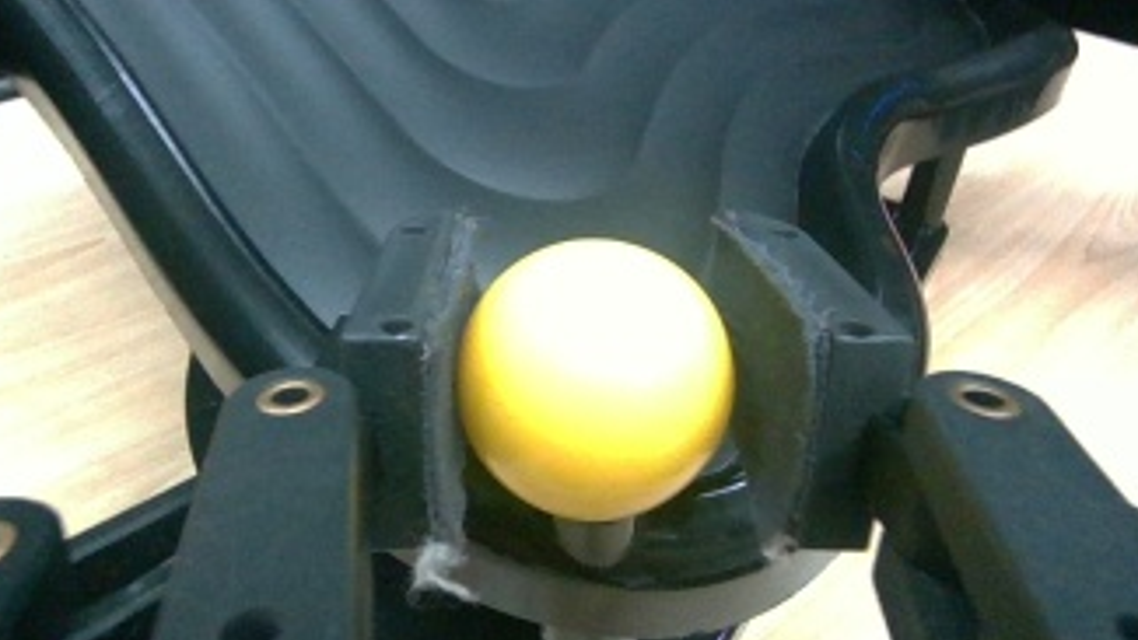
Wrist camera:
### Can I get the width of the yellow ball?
About 0.030 metres.

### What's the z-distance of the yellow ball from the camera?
About 0.078 metres.

